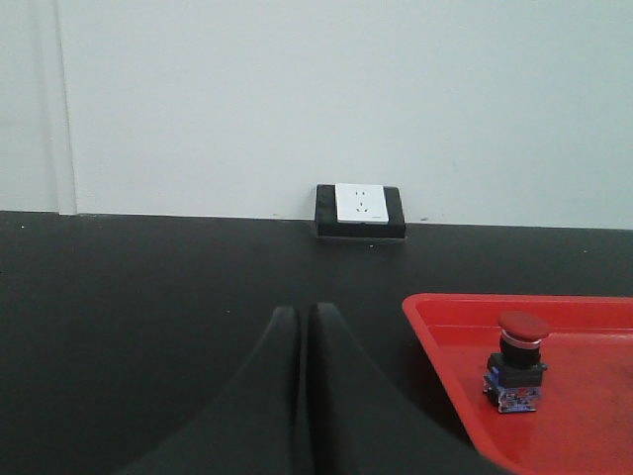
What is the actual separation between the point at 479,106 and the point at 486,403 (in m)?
0.576

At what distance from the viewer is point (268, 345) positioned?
9.5 centimetres

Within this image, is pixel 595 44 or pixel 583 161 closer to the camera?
pixel 595 44

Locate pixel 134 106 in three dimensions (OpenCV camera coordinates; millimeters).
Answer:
(-290, -186, 828)

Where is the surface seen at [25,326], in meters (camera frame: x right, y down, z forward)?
(-0.287, 0.113, 0.503)

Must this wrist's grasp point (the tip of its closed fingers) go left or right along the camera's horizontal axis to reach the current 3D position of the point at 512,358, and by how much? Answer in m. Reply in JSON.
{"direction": "right", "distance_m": 0.165}

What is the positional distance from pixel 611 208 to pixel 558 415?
0.653 metres

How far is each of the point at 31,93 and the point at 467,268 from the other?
2.461 feet

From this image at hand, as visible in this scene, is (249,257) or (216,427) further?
(249,257)

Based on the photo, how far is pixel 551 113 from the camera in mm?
855

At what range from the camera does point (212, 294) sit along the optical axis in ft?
1.942

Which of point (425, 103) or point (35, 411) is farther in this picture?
point (425, 103)

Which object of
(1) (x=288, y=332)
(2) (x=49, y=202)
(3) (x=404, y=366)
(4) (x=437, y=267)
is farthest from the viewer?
(2) (x=49, y=202)

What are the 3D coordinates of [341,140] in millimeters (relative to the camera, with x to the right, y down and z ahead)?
(63, -134, 857)

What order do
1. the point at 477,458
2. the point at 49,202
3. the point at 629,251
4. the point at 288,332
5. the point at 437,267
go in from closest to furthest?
the point at 477,458 < the point at 288,332 < the point at 437,267 < the point at 629,251 < the point at 49,202

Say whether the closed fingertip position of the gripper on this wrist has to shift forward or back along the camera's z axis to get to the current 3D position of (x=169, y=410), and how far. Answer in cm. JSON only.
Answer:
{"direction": "forward", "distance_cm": 27.1}

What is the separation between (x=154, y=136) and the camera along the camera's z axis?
84.4 cm

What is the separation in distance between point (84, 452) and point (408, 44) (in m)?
0.727

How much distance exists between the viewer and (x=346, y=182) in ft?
2.890

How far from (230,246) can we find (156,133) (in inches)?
10.03

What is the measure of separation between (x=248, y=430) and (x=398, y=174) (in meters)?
0.836

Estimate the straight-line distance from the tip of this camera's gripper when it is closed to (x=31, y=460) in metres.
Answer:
0.317

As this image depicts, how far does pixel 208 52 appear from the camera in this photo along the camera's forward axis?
0.806 metres

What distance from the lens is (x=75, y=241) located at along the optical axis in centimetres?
74.0

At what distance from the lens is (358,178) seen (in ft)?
2.885

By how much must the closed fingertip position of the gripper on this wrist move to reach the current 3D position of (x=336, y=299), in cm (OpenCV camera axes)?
(3.7, 7.1, 47.3)

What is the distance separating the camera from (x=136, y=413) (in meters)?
0.387
